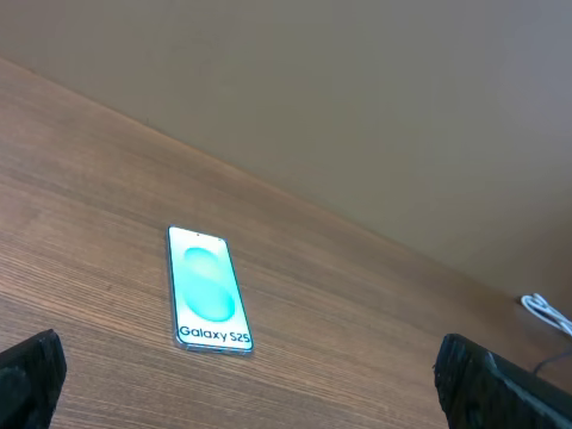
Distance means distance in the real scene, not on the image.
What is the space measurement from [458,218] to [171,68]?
556 mm

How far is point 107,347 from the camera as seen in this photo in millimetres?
261

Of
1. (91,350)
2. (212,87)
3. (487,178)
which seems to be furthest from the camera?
(487,178)

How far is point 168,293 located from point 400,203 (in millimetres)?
484

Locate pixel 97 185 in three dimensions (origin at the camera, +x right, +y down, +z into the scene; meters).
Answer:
(-0.199, -0.031, 0.392)

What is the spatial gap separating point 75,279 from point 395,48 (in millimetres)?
499

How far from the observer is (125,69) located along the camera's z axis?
525mm

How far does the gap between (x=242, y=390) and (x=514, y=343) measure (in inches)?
21.87

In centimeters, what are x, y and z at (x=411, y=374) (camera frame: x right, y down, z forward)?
(13.7, 17.6, 43.3)

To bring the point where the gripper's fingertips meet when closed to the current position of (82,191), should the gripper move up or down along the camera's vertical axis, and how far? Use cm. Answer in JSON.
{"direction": "up", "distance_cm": 5.7}

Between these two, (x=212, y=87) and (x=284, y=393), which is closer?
(x=284, y=393)

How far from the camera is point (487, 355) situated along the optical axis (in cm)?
8.2

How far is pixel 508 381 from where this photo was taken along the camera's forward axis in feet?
0.242

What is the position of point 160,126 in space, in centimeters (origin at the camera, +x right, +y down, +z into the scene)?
(-19.1, -13.3, 57.5)

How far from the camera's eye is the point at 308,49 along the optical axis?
540 mm

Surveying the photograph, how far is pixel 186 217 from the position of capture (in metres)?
0.437

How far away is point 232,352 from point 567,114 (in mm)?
641

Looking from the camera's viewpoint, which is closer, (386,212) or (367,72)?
(367,72)

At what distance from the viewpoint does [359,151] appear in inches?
24.93

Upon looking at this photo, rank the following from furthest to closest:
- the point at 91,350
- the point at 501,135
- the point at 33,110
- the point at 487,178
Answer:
the point at 487,178, the point at 501,135, the point at 33,110, the point at 91,350

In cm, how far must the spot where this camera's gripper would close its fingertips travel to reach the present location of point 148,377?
20.3

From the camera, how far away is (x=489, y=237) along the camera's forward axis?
2.496 ft

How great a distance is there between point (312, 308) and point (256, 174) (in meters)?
0.276

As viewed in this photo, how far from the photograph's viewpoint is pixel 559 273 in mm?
830

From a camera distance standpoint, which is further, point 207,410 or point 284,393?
point 284,393

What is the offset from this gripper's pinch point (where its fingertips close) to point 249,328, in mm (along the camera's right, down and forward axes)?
(-25, 67, 247)

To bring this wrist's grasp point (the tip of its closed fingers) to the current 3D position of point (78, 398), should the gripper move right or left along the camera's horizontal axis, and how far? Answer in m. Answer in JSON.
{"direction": "left", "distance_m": 0.118}
